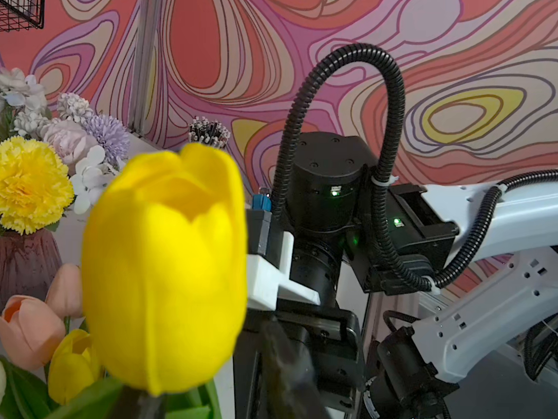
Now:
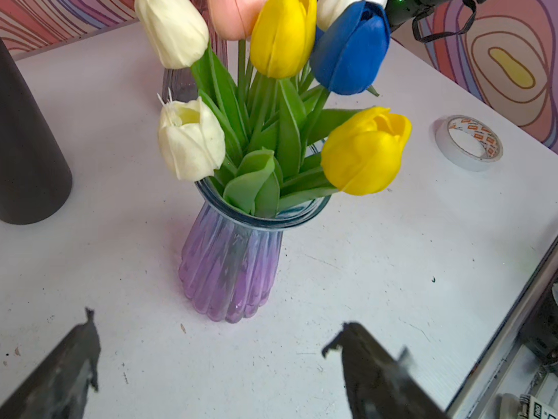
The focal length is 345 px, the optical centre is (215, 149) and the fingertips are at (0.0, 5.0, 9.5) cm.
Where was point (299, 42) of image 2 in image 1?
[87, 382]
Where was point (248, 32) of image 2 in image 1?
[45, 363]
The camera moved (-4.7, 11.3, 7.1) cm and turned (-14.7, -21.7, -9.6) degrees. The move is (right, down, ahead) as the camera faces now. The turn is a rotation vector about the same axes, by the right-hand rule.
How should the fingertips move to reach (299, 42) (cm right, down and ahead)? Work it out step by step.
Same point in image 1: (87, 382)
Lens distortion: small, but non-square pixels can throw off triangulation
Depth ≈ 17.2 cm
Right of the camera ≈ 4.2 cm
Down from the camera ≈ -5.0 cm
Offset = (right, down, depth) - fingertips = (4.2, -5.0, 17.2) - (0.0, 5.0, 9.5) = (4.2, -10.0, 7.7) cm
Between the fingers? no
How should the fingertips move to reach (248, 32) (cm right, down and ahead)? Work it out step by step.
Same point in image 1: (45, 363)
Lens distortion: small, but non-square pixels can throw off triangulation
Depth ≈ 19.6 cm
Right of the camera ≈ 1.9 cm
Down from the camera ≈ -6.2 cm
Offset = (right, down, depth) - fingertips = (1.9, -6.2, 19.6) - (0.0, 5.0, 9.5) = (1.9, -11.2, 10.1) cm
Between the fingers? no
